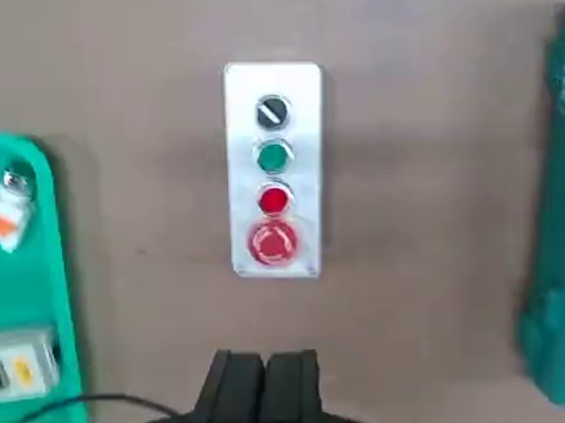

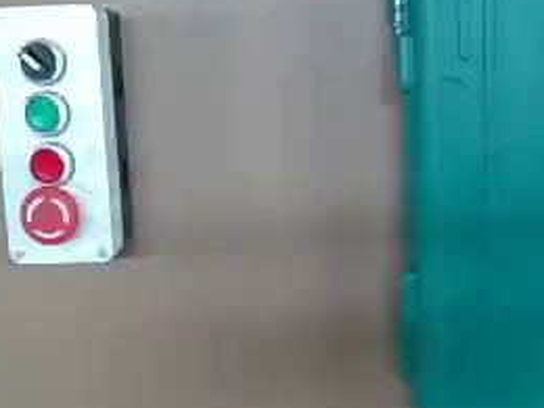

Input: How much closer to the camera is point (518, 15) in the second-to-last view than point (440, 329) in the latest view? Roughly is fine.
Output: 0.12 m.
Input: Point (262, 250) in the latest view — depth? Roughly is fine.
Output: ~0.61 m.
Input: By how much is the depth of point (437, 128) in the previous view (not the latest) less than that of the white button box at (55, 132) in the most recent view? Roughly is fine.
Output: 0.08 m.
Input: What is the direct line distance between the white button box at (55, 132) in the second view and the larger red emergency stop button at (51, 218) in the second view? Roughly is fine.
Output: ~0.06 m.
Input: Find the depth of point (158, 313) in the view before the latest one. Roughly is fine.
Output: ~0.52 m.
